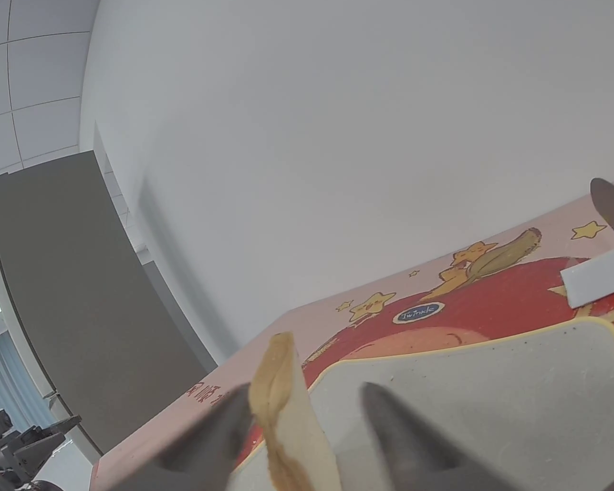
Operator: Measure the point at (x=140, y=64) to the point at (x=262, y=453), straight line. Measure in cm.
Robot: 125.4 centimetres
Operator: Could you check which is nearer to the camera, the point at (x=233, y=63) or the point at (x=465, y=89)?
Robot: The point at (x=465, y=89)
Operator: What margin of depth does the point at (x=140, y=64) have over the point at (x=439, y=297) in cm?
Robot: 48.4 centimetres
